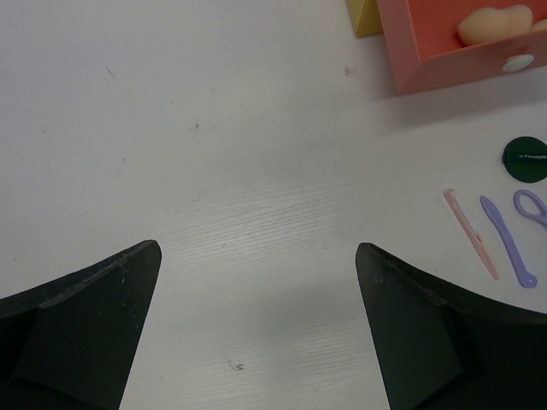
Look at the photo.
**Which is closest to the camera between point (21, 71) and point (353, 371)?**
Should be point (353, 371).

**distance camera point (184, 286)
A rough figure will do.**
The depth is 37 centimeters.

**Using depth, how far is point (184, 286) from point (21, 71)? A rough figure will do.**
Best guess: 35 centimeters.

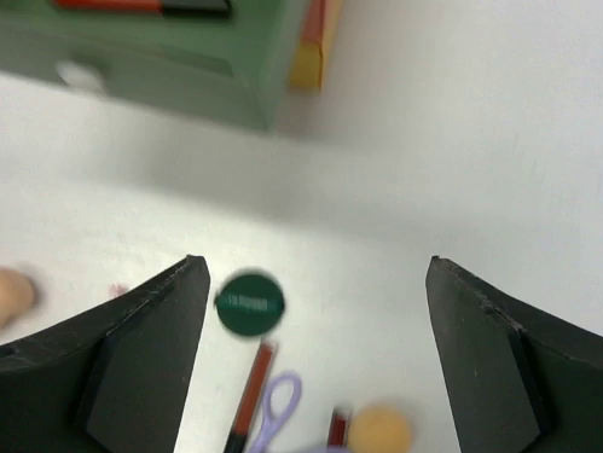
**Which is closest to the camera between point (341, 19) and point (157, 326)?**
Should be point (157, 326).

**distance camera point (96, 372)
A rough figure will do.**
The depth is 8 centimeters.

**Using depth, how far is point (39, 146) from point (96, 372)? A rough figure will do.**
Best guess: 39 centimeters.

